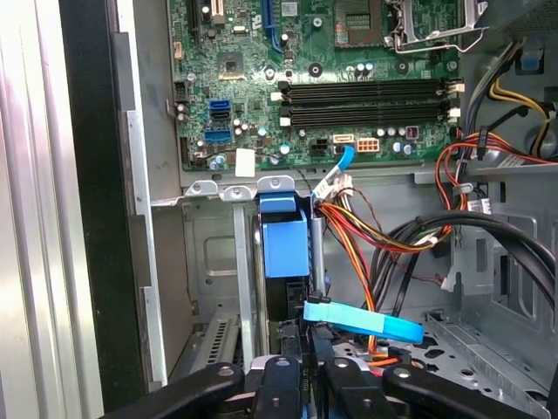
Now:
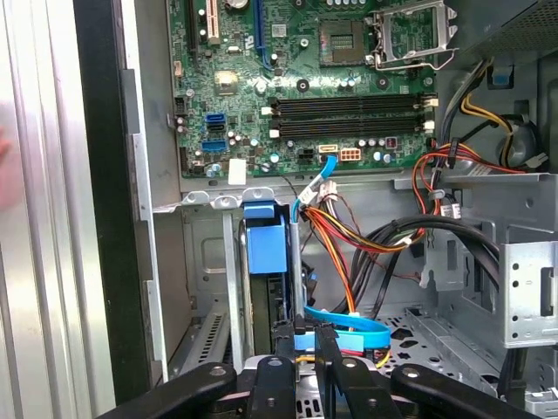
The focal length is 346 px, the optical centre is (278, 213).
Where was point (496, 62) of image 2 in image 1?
[526, 44]
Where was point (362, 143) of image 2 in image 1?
[380, 133]
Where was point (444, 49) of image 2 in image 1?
[471, 28]
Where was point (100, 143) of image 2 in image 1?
[87, 121]
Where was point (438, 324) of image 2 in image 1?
[463, 330]
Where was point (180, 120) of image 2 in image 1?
[180, 107]
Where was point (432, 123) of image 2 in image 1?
[457, 110]
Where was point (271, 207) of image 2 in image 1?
[292, 199]
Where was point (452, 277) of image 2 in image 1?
[481, 279]
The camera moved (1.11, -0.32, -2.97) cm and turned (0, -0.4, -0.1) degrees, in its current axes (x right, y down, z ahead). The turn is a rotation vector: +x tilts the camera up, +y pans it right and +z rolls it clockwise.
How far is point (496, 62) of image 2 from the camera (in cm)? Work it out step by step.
Same point in image 1: (526, 44)
Lens distortion: small
Without the rotation = (526, 44) rotated by (0, 0.4, 0.1) degrees = (530, 44)
Disparity in x = 530 − 496 = 34 px
Pixels from centre = 530 − 278 = 252 px
Depth = (focal length × move right − pixels from centre × move ahead) / disparity = (346 × 1.11 − 252 × (-2.97)) / 34 = (384.06 − (-748.44)) / 34 = 1132.5 / 34 = 33.3 cm
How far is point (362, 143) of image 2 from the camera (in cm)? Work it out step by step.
Same point in image 1: (380, 133)
Lens distortion: small
Without the rotation = (380, 133) rotated by (0, 0.4, 0.1) degrees = (383, 133)
Disparity in x = 383 − 362 = 21 px
Pixels from centre = 383 − 278 = 105 px
Depth = (focal length × move right − pixels from centre × move ahead) / disparity = (346 × 1.11 − 105 × (-2.97)) / 21 = (384.06 − (-311.85)) / 21 = 695.91 / 21 = 33.1 cm
